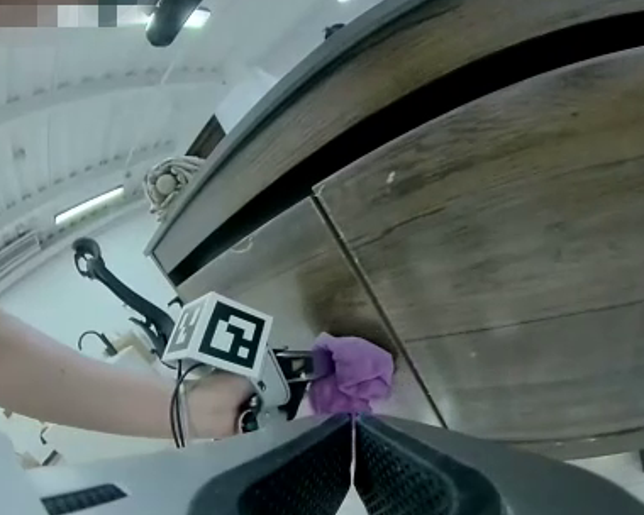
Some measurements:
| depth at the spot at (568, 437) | 21.3 cm. |
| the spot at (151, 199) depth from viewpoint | 34.5 cm. |
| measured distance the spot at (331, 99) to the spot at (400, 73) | 5.6 cm. |
